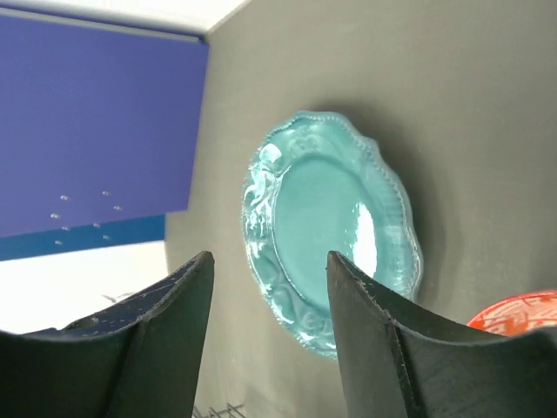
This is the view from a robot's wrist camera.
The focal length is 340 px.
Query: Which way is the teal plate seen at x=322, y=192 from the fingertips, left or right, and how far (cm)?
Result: It comes to 4.1 cm right.
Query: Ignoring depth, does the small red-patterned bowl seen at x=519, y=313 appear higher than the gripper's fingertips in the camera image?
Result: No.
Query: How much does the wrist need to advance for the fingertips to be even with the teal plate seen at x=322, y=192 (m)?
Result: Looks like 0.118 m.
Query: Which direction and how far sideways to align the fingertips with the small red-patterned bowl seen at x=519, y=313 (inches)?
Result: 4.0 in right.
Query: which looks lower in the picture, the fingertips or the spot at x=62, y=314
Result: In the picture, the spot at x=62, y=314 appears lower than the fingertips.
